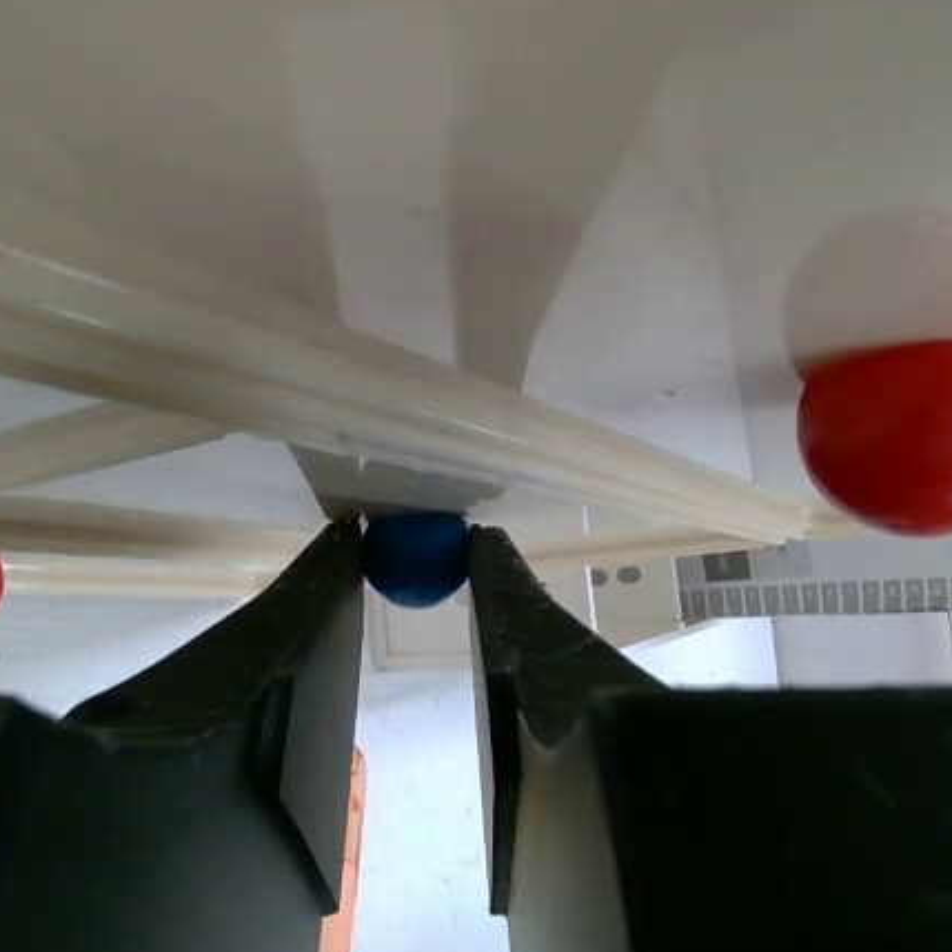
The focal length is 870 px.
Would moving the gripper right in the camera's view bring it closer to the red knob seen at 919,431? Answer in JSON. -> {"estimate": "yes"}
If the red knob seen at 919,431 is pushed straight away from the small blue knob seen at 416,553, which way does the red knob seen at 919,431 slide in the image, left or right? Answer in JSON. -> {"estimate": "right"}
